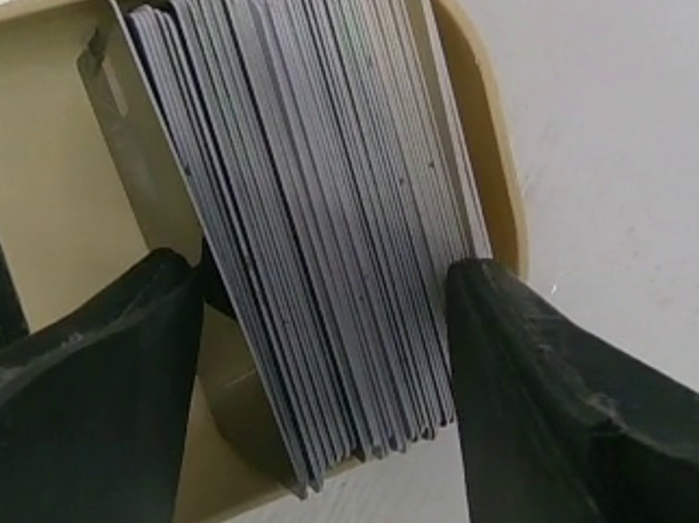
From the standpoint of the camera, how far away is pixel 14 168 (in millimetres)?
177

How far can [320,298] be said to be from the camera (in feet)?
0.476

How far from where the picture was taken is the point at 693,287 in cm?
24.0

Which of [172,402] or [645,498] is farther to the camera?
[172,402]

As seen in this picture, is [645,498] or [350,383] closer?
[645,498]

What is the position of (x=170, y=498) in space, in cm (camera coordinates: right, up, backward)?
(-2.4, -3.1, -11.7)

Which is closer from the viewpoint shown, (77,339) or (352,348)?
(77,339)

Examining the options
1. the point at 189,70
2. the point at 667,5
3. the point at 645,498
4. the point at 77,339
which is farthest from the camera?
the point at 667,5

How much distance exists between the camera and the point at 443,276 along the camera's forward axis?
0.154 meters

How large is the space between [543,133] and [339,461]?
102mm

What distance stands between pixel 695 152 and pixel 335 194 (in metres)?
0.129

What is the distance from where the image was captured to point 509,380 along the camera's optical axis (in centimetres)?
9.5

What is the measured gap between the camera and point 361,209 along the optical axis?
146 mm

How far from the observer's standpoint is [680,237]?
23.4 cm

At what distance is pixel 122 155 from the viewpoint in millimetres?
170

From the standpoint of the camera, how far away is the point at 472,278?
12.6 cm

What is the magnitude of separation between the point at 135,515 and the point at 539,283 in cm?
14.7

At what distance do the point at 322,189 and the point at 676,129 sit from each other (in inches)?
4.92

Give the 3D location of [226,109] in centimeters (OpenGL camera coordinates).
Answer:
(-2.0, 2.5, -13.6)

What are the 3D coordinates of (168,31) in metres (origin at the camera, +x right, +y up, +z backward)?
(-0.029, 0.037, -0.133)

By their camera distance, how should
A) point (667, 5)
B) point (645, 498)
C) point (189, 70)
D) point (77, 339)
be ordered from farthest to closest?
1. point (667, 5)
2. point (189, 70)
3. point (77, 339)
4. point (645, 498)

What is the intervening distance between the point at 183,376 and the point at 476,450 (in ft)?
0.138

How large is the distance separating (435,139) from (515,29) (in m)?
0.069
